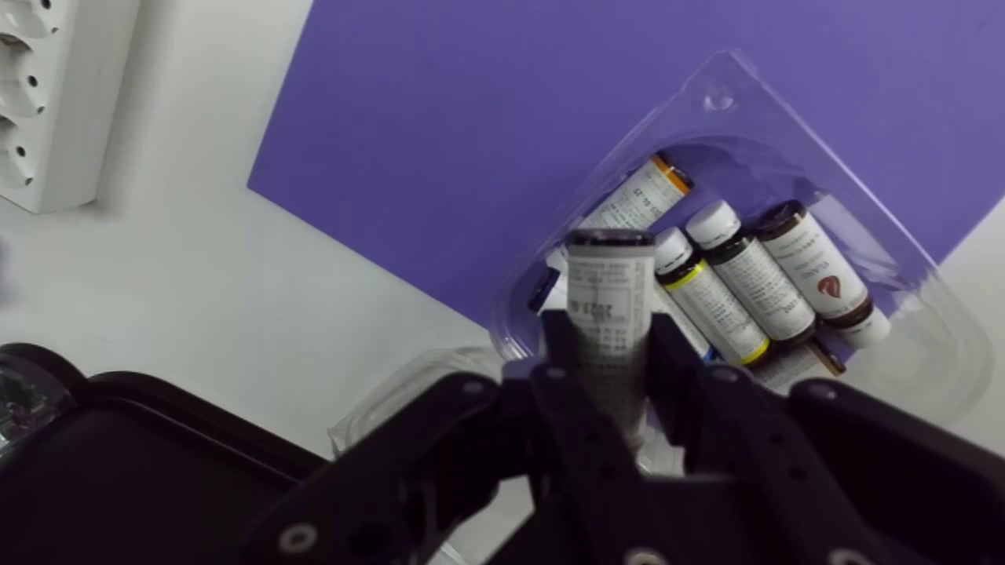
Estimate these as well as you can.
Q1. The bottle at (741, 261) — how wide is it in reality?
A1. About 0.9 inches

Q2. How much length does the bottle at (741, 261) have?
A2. About 3.2 inches

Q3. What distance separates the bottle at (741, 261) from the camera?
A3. About 10.5 inches

